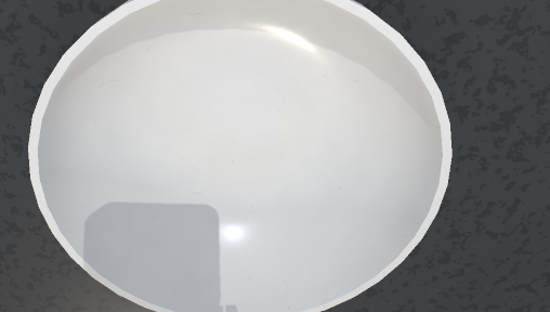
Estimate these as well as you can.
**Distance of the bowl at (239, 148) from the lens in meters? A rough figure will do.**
0.26

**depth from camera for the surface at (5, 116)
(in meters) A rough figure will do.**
0.25

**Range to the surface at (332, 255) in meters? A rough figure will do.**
0.26

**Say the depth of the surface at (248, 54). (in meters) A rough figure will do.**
0.24

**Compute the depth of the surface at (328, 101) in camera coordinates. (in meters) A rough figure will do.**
0.25

